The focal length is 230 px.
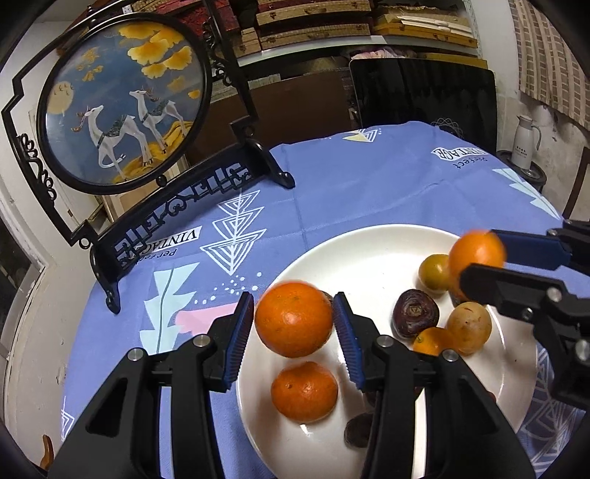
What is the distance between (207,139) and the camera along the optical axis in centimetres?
98.2

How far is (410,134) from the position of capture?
438 millimetres

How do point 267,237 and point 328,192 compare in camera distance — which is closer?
point 267,237

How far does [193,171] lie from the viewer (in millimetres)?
348

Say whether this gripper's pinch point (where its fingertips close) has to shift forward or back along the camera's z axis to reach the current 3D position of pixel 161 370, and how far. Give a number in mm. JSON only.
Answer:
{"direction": "back", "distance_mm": 70}

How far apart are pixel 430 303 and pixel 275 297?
130 millimetres

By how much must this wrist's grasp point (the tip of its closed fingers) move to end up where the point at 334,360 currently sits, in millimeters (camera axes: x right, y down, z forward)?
(35, 63, 35)

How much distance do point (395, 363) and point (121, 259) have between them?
42.9 centimetres

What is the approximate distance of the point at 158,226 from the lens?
34.6 centimetres

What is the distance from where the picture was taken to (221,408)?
15.7cm

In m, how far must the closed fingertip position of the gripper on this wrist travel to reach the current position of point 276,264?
0.14

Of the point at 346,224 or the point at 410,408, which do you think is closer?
the point at 410,408

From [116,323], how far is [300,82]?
3.557 ft

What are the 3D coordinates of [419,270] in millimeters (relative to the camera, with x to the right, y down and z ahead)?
(115, 25, 179)

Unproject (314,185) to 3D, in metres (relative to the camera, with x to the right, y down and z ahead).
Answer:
(0.039, -0.095, 0.373)

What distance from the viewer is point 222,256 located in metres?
0.30

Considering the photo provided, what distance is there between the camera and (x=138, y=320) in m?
0.25

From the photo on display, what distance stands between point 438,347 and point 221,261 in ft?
0.88

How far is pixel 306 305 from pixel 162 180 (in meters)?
0.33

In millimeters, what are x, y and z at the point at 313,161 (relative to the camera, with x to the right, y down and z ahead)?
(44, -166, 442)

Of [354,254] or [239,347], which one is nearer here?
[239,347]

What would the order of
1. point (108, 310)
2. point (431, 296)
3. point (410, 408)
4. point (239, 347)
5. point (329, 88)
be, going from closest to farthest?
1. point (410, 408)
2. point (239, 347)
3. point (431, 296)
4. point (108, 310)
5. point (329, 88)

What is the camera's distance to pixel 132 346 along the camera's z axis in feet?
0.73

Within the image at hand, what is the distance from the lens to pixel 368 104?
2.823 ft

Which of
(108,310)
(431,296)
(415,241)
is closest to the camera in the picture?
(431,296)

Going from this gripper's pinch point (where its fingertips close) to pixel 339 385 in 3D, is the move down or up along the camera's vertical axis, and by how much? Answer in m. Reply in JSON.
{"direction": "down", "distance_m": 0.077}

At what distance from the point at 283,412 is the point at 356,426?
49 mm
